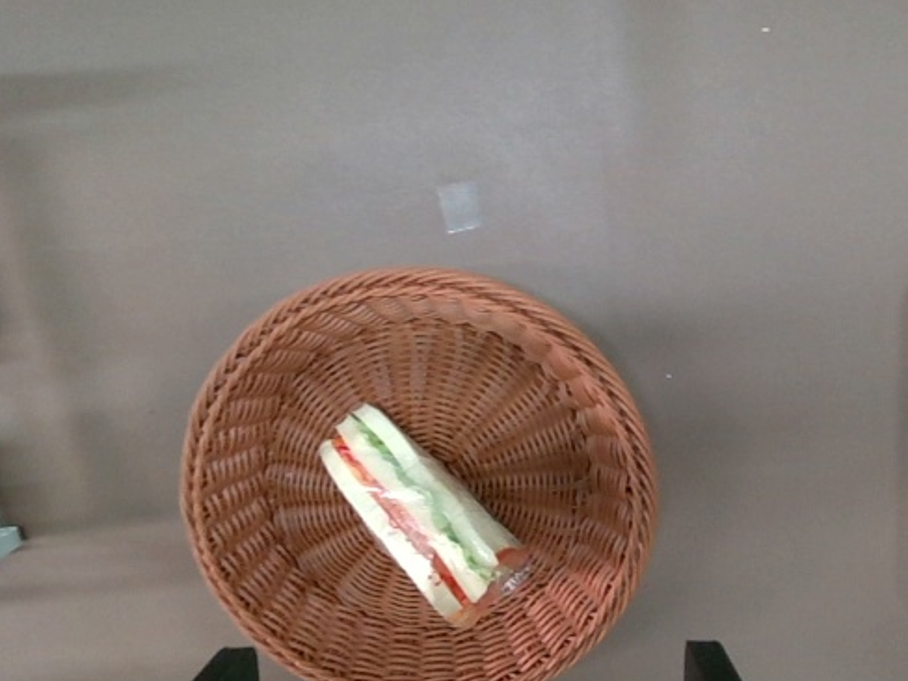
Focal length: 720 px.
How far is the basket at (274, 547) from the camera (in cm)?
45.1
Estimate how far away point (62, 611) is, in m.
0.532
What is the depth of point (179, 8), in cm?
44.5
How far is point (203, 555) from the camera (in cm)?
45.8
